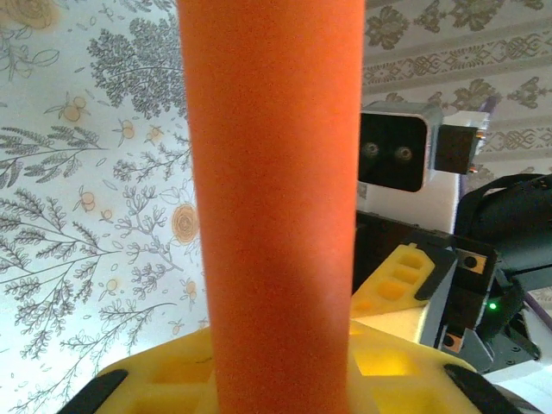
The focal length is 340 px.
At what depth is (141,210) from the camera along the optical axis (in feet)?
0.946

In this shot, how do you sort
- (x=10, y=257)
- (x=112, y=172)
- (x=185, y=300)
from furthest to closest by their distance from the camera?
(x=185, y=300) → (x=112, y=172) → (x=10, y=257)

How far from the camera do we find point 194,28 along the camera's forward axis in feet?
0.137

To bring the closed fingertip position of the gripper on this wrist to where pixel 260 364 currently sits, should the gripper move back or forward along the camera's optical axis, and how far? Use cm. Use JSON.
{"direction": "back", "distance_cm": 4.4}

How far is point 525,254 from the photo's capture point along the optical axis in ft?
0.681

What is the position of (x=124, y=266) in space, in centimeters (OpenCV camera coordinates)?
(-12.5, 4.7, 27.1)

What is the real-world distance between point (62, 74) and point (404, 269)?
9.83 inches

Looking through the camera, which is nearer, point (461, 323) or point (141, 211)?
point (461, 323)

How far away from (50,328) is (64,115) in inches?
5.64

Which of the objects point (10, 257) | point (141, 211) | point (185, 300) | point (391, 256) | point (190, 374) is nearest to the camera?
point (190, 374)

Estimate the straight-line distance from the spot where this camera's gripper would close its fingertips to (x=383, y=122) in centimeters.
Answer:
11.8

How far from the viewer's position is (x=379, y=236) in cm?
18.6

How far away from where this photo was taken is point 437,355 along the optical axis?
0.067 meters

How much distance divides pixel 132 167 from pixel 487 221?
26.9 centimetres

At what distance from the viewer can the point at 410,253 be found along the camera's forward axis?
154 millimetres

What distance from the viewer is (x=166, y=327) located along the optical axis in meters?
0.312

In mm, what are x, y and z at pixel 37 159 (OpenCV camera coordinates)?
(-155, -31, 213)

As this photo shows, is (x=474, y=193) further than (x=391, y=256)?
Yes

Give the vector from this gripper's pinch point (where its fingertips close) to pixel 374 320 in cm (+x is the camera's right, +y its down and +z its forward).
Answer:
(3.3, 0.7, 2.9)

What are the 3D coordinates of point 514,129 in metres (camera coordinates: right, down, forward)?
(0.378, -0.125, 0.534)

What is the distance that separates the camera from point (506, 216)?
0.210 m

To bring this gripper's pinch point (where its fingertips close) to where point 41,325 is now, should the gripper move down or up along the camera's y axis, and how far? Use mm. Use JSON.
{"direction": "down", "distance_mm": 41}

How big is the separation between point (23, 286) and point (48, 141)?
0.094 metres

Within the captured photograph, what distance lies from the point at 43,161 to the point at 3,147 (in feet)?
0.075

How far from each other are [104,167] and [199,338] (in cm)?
22.2

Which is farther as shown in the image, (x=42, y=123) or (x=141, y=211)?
(x=141, y=211)

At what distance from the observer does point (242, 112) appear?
0.042 meters
